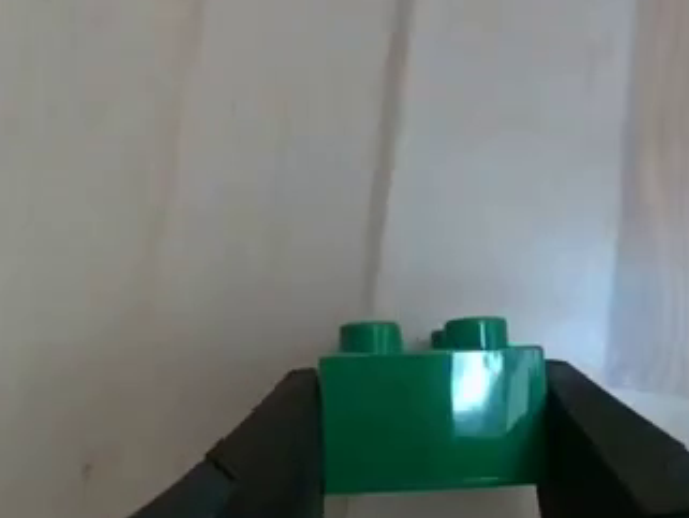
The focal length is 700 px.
> Looking at this photo, what's the depth of point (569, 117)?
13.6 centimetres
> Checking: how far is point (20, 134) from my camera right now?
14.4 centimetres
> What's the length of the vector from point (468, 248) to point (391, 265)?
1.5 centimetres
